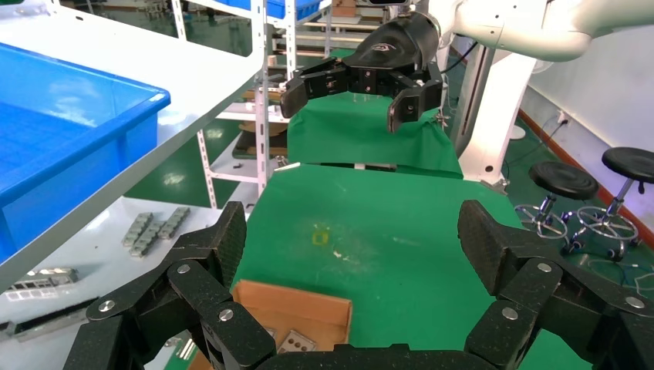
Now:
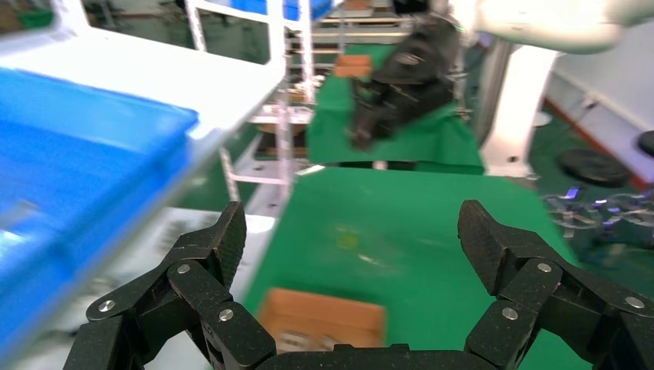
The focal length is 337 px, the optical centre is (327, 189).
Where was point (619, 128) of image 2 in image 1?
[589, 144]
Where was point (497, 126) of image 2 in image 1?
[474, 134]
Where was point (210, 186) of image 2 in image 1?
[188, 182]
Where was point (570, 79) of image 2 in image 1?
[544, 95]
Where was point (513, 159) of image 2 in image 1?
[489, 168]
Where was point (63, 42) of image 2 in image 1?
[33, 18]
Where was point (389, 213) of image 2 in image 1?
[364, 211]
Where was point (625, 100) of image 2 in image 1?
[594, 118]
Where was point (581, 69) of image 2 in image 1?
[555, 87]
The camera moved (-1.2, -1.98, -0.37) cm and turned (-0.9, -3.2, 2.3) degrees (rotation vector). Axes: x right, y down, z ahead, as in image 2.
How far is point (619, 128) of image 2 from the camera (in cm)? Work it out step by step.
Match in image 1: (589, 144)
Lens distortion: small
Without the rotation = (589, 144) rotated by (0.9, 3.2, -2.3) degrees = (619, 125)
Parallax in y = 125 - 128 = -3 px, too small to triangulate
Estimated depth: about 276.6 cm
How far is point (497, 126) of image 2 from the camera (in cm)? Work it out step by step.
Match in image 1: (474, 134)
Lens distortion: small
Without the rotation = (474, 134) rotated by (0.9, 3.2, -2.3) degrees = (495, 121)
Parallax in y = 121 - 126 = -5 px, too small to triangulate
Estimated depth: about 190.0 cm
